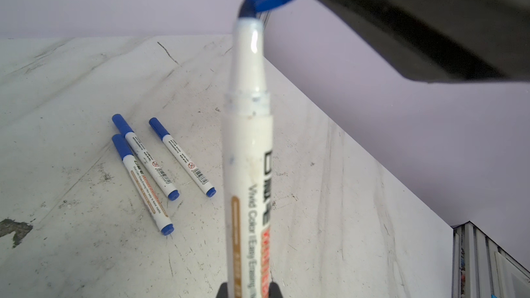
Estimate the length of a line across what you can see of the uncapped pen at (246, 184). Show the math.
Real size ≈ 1.2 cm
Edge pixels: (223, 184), (271, 184)
Size in the image = 271 - 223 = 48 px
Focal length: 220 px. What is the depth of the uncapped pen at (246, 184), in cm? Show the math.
Distance from the camera = focal length * real size / size in the image = 220 * 1.2 / 48 = 5.5 cm
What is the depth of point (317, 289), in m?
0.276
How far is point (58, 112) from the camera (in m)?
0.277
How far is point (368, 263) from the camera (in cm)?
33.3
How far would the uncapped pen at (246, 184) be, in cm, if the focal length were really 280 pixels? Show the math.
Distance from the camera = focal length * real size / size in the image = 280 * 1.2 / 48 = 7.0 cm
